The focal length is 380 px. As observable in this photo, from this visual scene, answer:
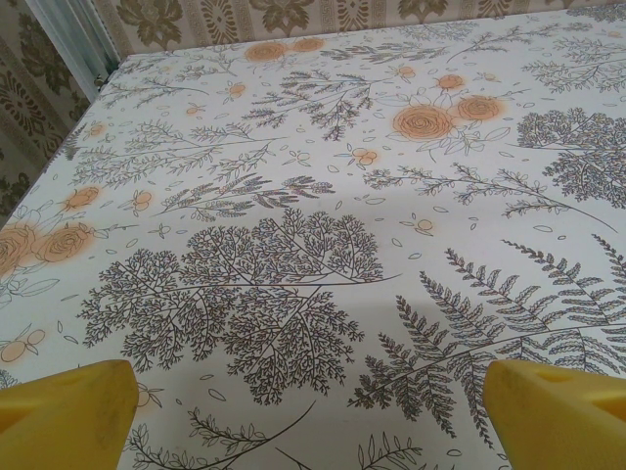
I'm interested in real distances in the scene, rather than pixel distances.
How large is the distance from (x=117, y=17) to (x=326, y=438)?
1.492ft

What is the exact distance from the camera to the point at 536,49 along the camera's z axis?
305 mm

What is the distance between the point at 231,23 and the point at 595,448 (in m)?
0.448

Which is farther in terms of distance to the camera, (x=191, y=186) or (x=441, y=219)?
(x=191, y=186)

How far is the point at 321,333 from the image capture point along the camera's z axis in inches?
6.79

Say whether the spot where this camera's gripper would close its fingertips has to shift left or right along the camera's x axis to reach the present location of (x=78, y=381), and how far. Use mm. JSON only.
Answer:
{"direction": "left", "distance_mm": 51}

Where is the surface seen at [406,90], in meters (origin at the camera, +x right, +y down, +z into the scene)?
(0.069, -0.110, 0.289)

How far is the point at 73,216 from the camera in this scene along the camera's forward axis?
244 mm

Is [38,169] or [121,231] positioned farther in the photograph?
[38,169]

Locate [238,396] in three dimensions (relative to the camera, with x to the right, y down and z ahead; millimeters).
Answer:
(-33, 67, 159)

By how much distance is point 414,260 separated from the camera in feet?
0.627

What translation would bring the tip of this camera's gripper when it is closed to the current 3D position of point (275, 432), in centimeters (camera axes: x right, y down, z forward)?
(-1.8, 4.3, 5.5)

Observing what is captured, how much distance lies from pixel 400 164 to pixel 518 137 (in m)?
0.079

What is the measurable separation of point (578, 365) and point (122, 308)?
0.209 m

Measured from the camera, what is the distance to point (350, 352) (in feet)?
0.542

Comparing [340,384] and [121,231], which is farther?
[121,231]

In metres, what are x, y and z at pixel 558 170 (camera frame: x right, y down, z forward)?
(0.140, -0.037, 0.218)

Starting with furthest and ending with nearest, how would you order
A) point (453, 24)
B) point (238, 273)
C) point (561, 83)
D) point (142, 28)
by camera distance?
1. point (142, 28)
2. point (453, 24)
3. point (561, 83)
4. point (238, 273)

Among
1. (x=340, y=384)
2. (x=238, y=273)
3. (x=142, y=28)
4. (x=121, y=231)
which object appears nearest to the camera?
(x=340, y=384)

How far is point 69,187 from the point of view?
0.865 ft

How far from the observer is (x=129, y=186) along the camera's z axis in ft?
0.842

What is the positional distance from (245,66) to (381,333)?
0.924 ft

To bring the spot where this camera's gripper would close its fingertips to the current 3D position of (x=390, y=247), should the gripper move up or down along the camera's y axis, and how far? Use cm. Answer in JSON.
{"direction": "up", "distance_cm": 2.8}

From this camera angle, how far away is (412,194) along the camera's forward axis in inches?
8.68

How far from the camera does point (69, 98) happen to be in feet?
1.319

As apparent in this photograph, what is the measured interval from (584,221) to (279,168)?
0.175 metres

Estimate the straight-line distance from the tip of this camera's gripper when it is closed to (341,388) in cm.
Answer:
6.9
